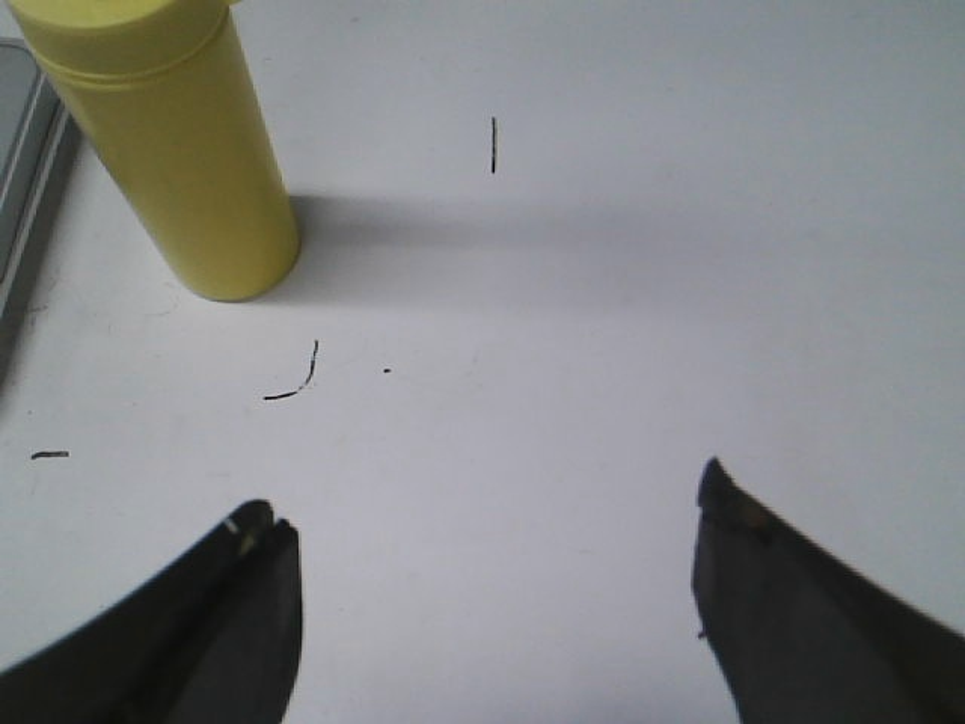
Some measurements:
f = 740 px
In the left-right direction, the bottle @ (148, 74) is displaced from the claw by 10 cm left.
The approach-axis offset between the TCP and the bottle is 15 cm.
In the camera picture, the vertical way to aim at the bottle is up.
